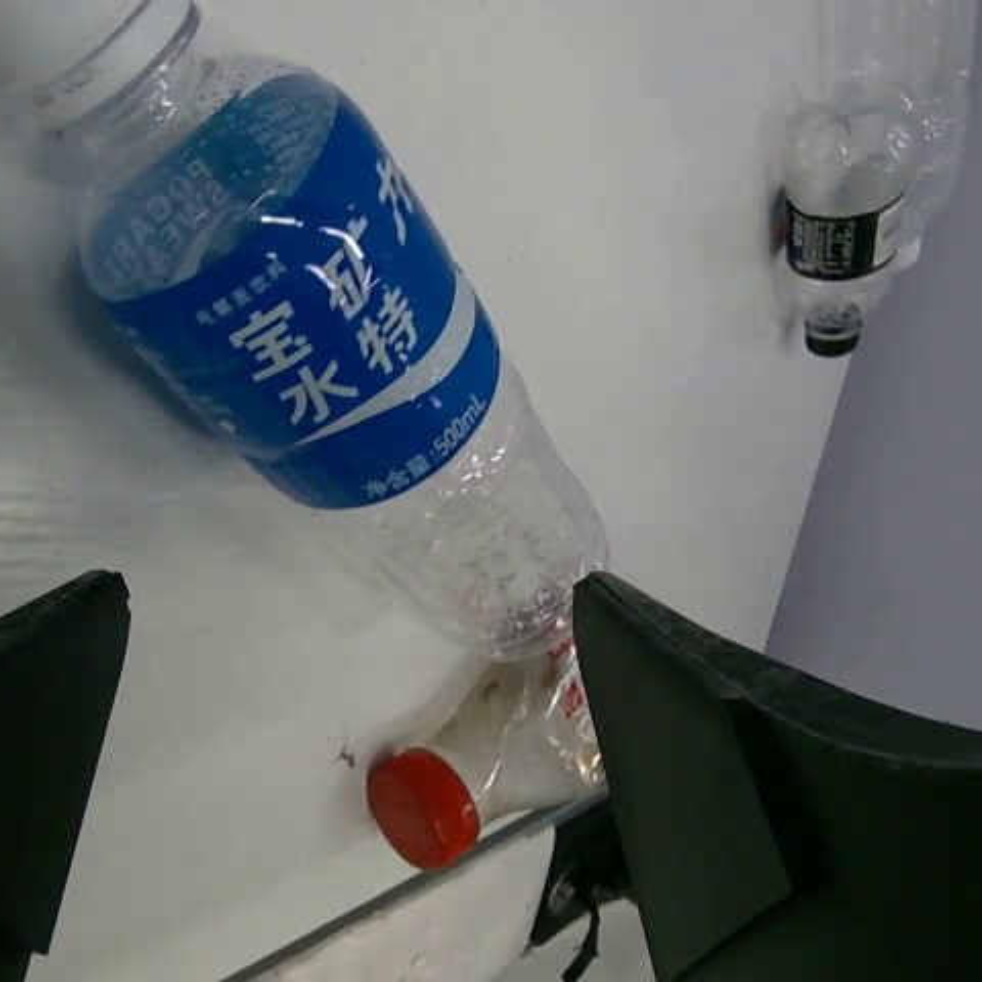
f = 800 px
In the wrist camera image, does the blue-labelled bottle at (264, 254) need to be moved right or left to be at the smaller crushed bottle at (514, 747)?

Right

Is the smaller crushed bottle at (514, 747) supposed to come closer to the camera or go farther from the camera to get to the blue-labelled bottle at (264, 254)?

Closer

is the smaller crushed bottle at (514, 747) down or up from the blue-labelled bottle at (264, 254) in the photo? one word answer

Down

